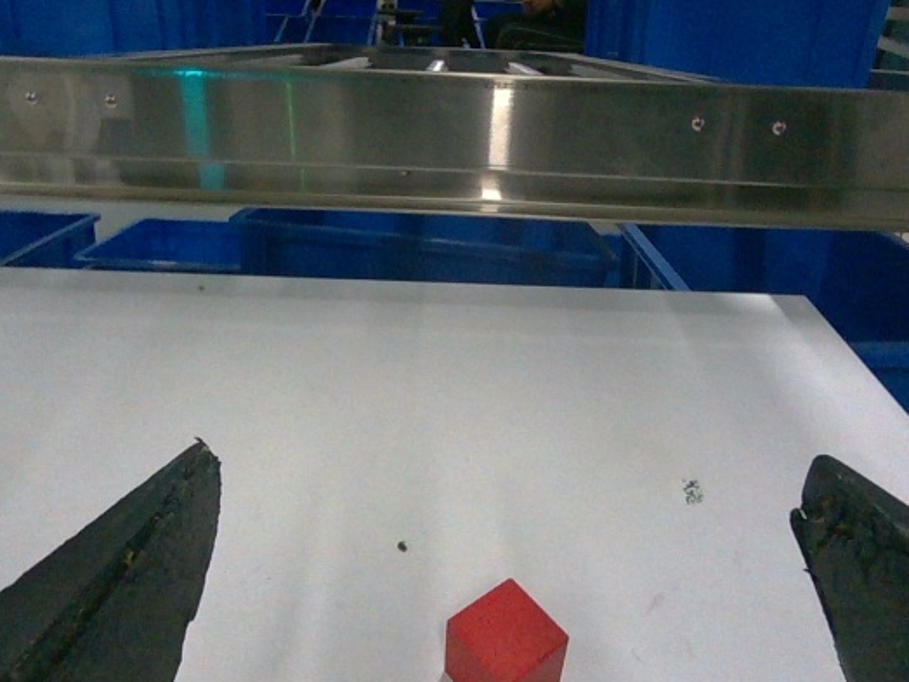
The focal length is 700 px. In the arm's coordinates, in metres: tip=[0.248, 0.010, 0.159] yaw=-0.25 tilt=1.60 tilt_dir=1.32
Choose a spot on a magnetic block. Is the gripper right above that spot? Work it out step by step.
Magnetic block: at (505, 646)
Going straight down, the gripper lands: below the image
Error right in the image: about 0.017 m
Error up in the image: about 0.092 m
Image right, in the arm's axes = (cos(yaw), sin(yaw)) = (cos(-0.25), sin(-0.25)) = (0.969, -0.247)
Image up, in the arm's axes = (-sin(yaw), cos(yaw)) = (0.247, 0.969)
Move = error right * image right + error up * image up = 0.017 * (0.969, -0.247) + 0.092 * (0.247, 0.969) = (0.039, 0.085) m
New position = tip + move = (0.248, 0.010) + (0.039, 0.085) = (0.287, 0.095) m
Distance to move = sqrt(0.039^2 + 0.085^2) = 0.094 m
Lined up (within 0.02 m)? 0.094 >= 0.02, so no
